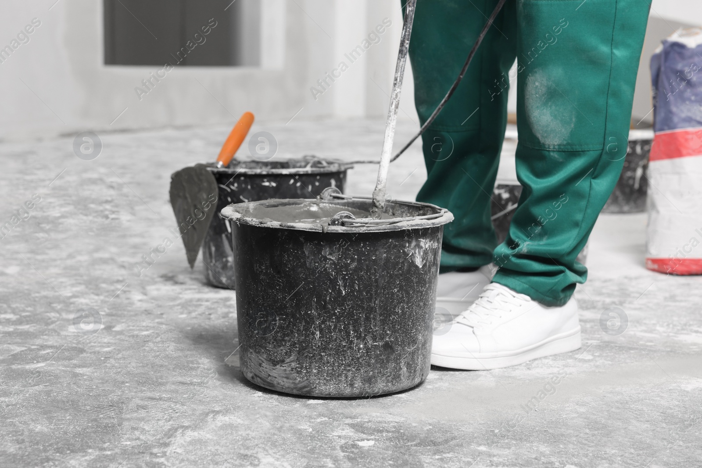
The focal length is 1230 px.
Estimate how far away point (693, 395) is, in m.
1.718
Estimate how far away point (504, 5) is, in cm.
193.5
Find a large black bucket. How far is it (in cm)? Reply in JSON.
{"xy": [335, 296], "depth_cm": 163.2}
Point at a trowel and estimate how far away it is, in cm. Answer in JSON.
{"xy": [202, 191], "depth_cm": 219.9}
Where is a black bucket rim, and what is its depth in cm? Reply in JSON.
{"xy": [342, 229], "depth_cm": 159.6}
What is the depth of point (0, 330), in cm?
193.5
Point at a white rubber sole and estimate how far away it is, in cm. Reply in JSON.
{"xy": [510, 355], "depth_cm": 183.8}
